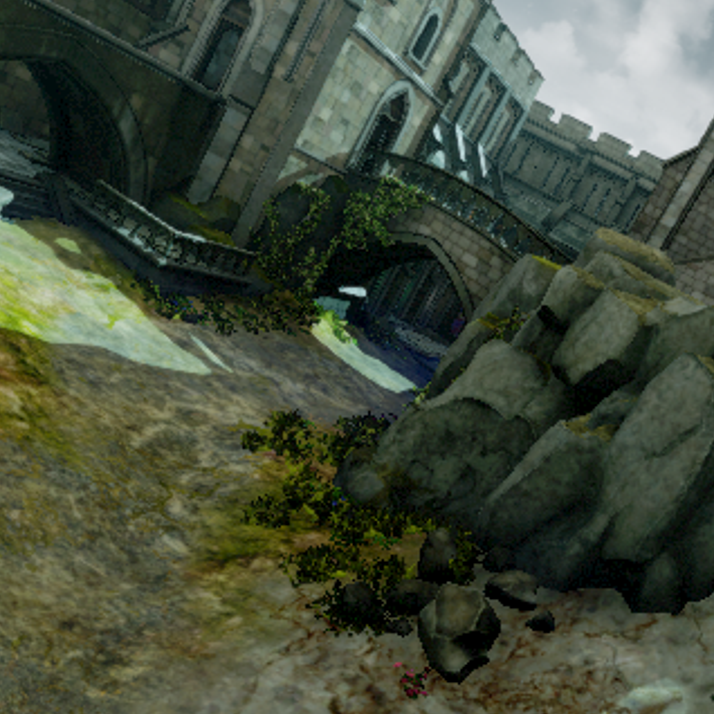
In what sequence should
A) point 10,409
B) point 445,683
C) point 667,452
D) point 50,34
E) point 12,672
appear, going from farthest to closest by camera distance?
point 50,34
point 10,409
point 667,452
point 445,683
point 12,672

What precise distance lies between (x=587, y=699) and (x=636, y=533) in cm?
259

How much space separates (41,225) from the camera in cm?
2301

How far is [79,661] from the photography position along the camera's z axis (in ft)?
29.7

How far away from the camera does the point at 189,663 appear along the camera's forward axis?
31.0 ft

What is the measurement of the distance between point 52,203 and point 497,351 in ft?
50.7

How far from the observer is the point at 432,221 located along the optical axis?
26.9 meters

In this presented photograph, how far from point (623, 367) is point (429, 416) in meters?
4.54

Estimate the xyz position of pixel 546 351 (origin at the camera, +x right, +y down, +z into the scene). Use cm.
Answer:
(428, -11, 1552)

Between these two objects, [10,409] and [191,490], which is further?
[191,490]

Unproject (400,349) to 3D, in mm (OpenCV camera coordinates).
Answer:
(2401, -357, 36021)

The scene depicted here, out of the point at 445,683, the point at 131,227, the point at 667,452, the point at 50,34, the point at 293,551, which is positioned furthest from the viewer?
the point at 131,227

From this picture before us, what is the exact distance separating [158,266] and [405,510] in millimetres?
12109

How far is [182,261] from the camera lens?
2324 cm

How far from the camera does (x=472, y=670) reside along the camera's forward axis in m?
9.40

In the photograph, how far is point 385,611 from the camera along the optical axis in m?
10.4

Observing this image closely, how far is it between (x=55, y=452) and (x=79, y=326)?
610 centimetres

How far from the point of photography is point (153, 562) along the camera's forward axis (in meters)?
11.8

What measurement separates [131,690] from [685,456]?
788 cm

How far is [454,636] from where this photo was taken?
949cm

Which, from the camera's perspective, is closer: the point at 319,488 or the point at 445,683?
the point at 445,683

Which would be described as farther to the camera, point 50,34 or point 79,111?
point 79,111

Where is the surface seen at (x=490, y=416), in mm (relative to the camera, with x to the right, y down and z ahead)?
(2819, 1242, 14563)
